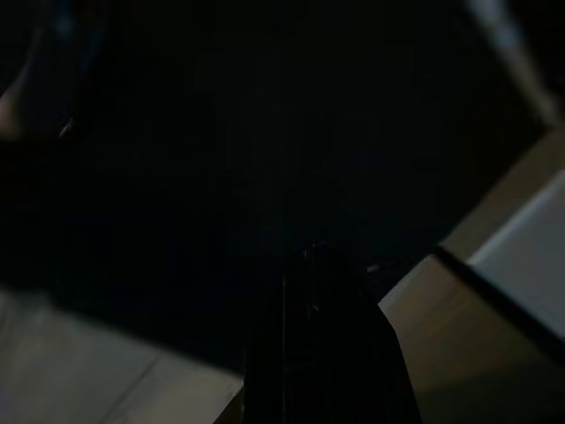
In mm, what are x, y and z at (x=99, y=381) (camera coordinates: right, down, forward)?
(-404, 380, 784)

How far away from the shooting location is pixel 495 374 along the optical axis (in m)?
0.780

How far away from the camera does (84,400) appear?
801mm

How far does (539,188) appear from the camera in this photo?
0.795m

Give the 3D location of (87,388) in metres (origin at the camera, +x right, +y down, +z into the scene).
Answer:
(-0.432, 0.398, 0.790)

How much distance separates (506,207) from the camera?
2.598ft

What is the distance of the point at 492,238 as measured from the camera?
794 mm

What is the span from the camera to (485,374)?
78.3cm

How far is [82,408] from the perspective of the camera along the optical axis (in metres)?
0.807

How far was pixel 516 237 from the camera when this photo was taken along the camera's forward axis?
2.631 ft

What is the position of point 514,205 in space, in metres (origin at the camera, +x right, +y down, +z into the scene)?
(0.516, -0.007, 0.795)

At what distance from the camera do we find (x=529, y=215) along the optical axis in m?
0.802
